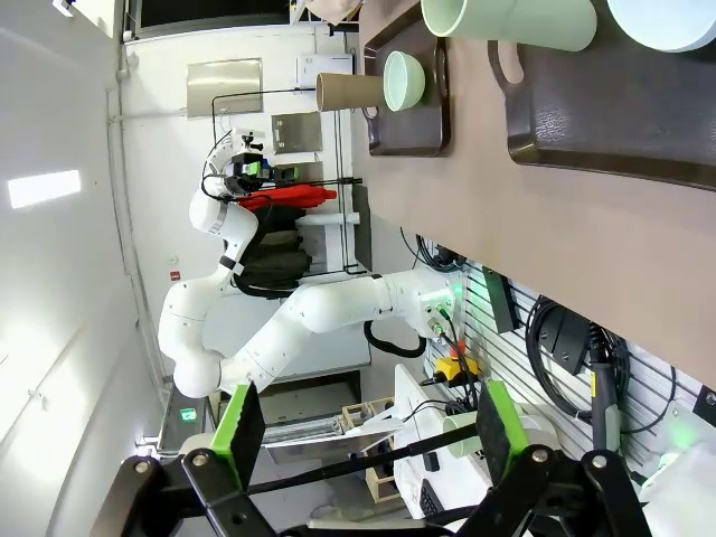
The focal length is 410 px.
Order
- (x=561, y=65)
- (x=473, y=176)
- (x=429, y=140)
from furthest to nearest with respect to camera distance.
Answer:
1. (x=429, y=140)
2. (x=473, y=176)
3. (x=561, y=65)

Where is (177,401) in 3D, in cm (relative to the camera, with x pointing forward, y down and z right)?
(450.8, 152.9, -229.9)

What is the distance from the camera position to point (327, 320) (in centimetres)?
91.7

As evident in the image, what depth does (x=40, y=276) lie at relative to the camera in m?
2.08

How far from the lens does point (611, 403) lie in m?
0.49

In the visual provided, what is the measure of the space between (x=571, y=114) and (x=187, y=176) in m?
4.30

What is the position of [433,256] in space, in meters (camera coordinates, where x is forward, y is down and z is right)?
(1.013, -0.052, 0.177)

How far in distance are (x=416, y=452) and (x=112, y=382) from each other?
3.42 metres

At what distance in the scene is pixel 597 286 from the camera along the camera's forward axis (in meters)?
0.38

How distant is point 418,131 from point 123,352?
12.489 ft

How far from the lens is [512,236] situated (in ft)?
1.71

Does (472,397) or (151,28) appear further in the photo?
(151,28)

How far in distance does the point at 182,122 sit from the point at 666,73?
14.550ft

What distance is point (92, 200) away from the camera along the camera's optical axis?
3.01 metres

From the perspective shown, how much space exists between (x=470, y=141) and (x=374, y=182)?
0.49m

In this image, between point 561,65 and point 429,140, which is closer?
point 561,65

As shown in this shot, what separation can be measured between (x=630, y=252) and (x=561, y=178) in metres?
0.12

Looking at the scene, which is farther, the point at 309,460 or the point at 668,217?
the point at 309,460

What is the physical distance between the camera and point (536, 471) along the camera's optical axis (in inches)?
3.45

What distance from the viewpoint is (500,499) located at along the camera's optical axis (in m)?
0.08

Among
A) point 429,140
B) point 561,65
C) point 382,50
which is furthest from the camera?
point 382,50

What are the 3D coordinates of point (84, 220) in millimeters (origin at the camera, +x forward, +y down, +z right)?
(2843, -476, -2351)

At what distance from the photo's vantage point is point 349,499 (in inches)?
140.94
